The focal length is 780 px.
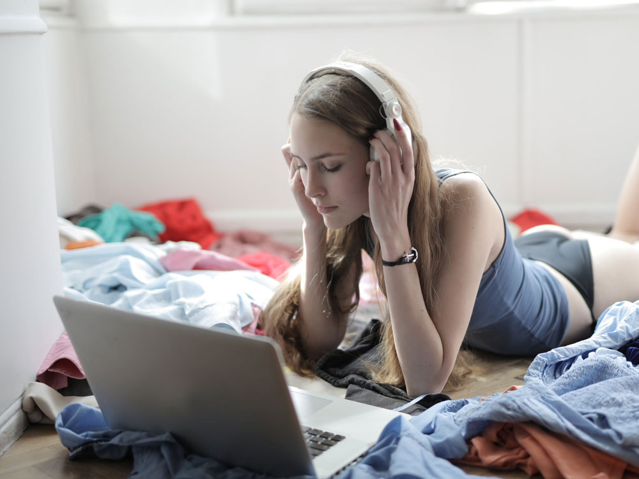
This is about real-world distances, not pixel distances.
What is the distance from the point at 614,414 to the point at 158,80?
248 centimetres

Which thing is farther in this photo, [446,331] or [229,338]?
[446,331]

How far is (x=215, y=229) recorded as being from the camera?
331 cm

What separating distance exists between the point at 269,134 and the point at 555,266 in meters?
1.55

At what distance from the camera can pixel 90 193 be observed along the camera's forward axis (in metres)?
3.30

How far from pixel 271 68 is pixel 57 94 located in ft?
2.72

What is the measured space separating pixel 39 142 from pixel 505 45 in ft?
6.73

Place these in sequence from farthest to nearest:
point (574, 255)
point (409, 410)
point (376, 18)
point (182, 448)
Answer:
point (376, 18), point (574, 255), point (409, 410), point (182, 448)

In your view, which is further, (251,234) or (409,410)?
(251,234)

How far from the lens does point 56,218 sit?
173 cm

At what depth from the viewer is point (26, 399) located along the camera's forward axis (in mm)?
1521

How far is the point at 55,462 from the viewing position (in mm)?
1346

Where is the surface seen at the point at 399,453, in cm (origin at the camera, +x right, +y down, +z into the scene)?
(11, 31, 113)

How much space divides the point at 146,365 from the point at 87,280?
1.02 meters

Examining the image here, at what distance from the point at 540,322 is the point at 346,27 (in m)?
1.74

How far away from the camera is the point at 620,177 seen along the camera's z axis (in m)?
3.16

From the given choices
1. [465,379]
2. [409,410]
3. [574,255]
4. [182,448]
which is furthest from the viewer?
[574,255]

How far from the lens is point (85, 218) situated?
295 centimetres

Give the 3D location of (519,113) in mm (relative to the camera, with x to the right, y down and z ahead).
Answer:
(815, -514, 3148)

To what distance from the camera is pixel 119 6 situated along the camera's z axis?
10.5 feet

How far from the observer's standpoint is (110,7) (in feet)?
10.5

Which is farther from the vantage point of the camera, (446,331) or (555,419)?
(446,331)

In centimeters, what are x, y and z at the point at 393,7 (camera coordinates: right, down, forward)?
(30, -94, 316)
